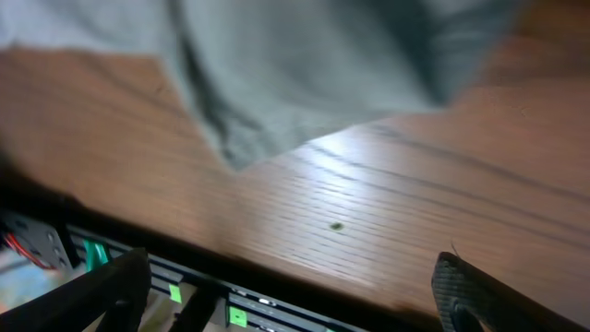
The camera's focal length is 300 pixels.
farther from camera: pixel <461, 256> or the leg hem at <304, 64>? -> Pixel <461, 256>
farther from camera: pixel <26, 56> or pixel <568, 47>? -> Pixel <26, 56>
farther from camera: pixel <405, 77> or pixel <39, 176>? -> Pixel <39, 176>
farther from camera: pixel <277, 235> or pixel <285, 138>? -> Pixel <277, 235>
